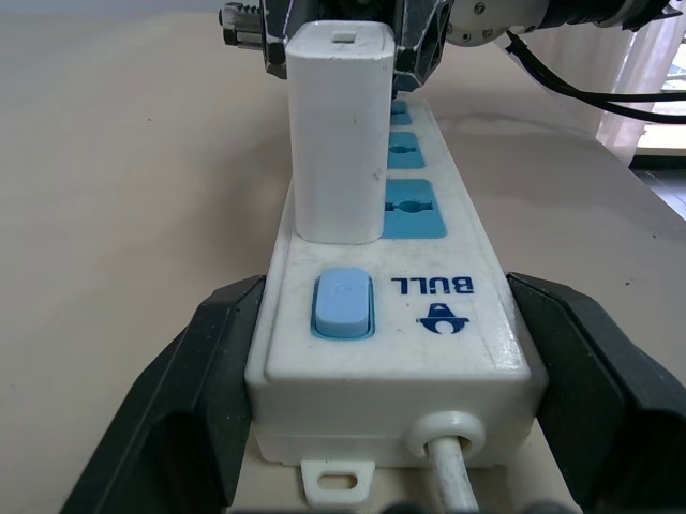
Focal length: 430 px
Input: From where the camera is, is the spot at pixel column 269, row 306 the more distant one compared to the spot at pixel column 222, row 372? True or false?
Output: True
Input: Distance of the power strip at pixel column 400, row 322 relative to the white charger at pixel column 338, row 127, in metres?
Output: Approx. 0.043 m
Input: Depth of the spot at pixel column 304, row 213 minus depth of the spot at pixel column 416, row 367, in metres?
Output: Approx. 0.027 m
